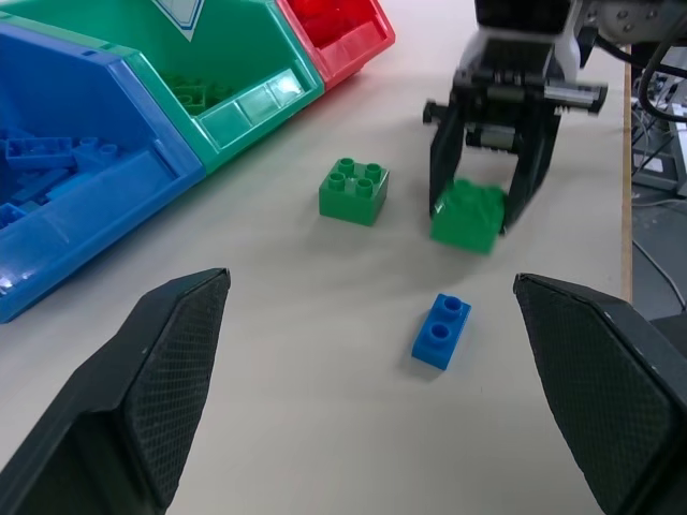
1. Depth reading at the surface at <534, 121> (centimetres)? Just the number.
22.8
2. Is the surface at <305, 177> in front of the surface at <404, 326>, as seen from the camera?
no
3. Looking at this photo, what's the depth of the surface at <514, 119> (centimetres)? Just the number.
24.1
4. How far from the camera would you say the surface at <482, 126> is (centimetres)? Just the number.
25.0
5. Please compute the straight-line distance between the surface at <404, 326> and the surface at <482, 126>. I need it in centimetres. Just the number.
13.7
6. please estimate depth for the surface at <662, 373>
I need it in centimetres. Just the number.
6.0
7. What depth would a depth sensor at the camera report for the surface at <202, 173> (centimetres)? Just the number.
23.0
